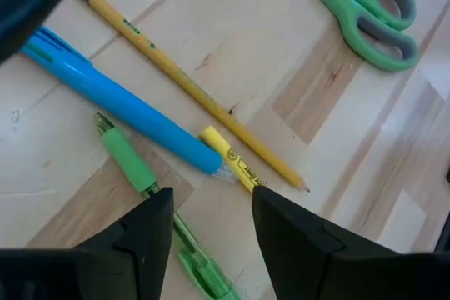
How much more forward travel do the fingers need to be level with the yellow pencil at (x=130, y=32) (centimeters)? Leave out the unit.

6.5

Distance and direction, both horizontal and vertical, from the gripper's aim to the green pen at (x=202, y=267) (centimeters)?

0.4 left; 5.0 down

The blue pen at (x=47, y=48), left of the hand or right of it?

left

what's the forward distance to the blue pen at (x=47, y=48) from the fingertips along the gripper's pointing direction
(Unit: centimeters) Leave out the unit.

3.8

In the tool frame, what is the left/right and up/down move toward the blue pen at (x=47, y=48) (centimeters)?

7.7 left; 5.8 up

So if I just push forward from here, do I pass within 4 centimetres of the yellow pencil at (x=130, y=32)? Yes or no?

No

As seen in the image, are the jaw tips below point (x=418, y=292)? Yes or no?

No

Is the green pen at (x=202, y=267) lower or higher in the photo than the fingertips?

Lower

